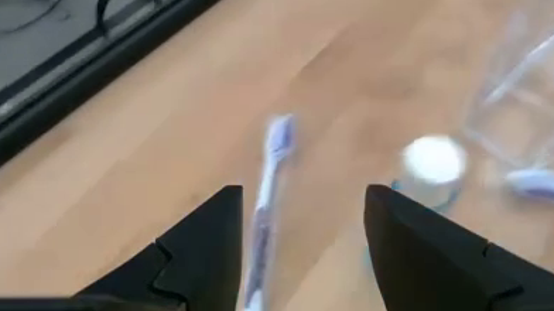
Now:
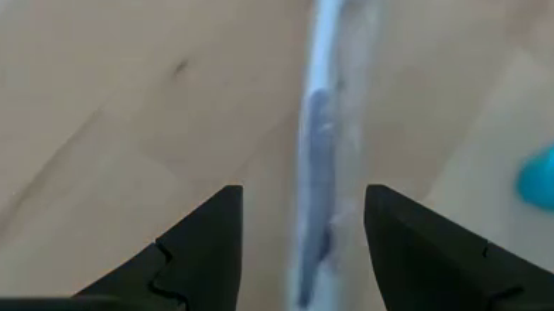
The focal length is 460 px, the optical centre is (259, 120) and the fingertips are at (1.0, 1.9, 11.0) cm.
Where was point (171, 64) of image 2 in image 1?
[188, 195]
